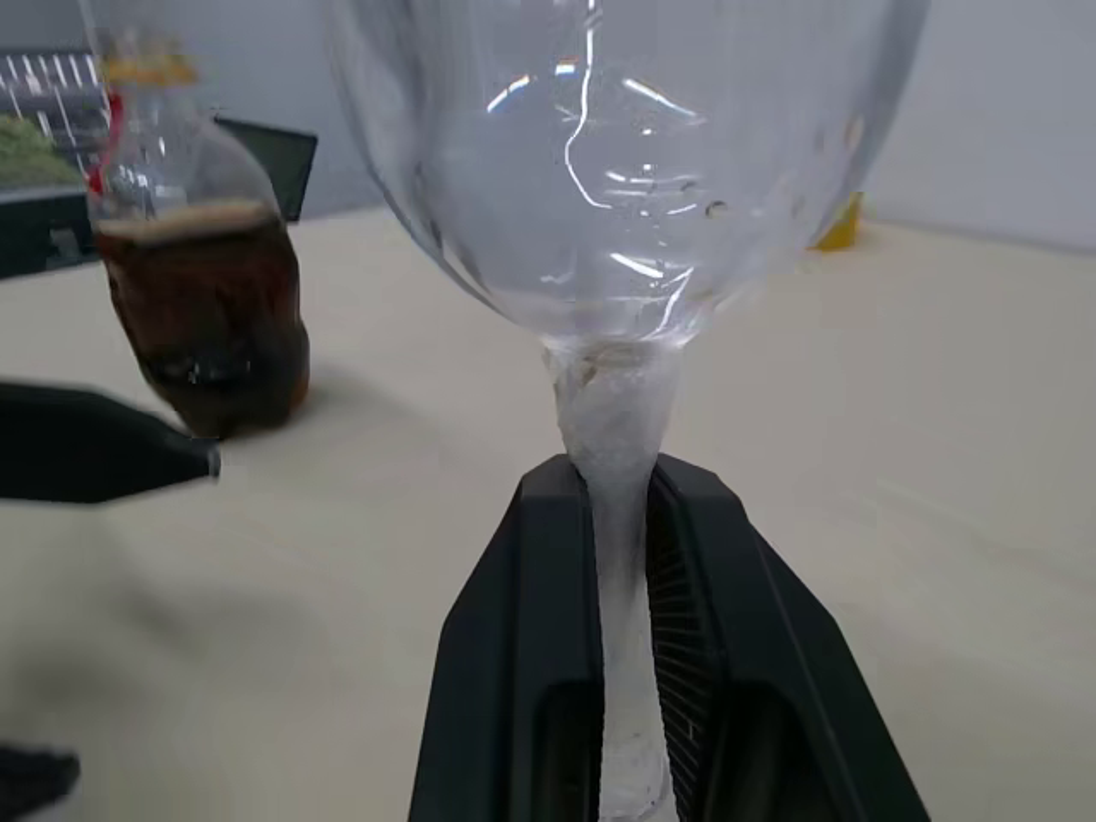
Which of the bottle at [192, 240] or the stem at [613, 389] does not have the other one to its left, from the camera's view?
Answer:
The bottle
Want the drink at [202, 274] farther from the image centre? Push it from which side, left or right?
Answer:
Right
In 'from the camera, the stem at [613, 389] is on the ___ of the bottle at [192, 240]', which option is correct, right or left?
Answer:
Right
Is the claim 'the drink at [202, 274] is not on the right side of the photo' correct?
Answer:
Yes
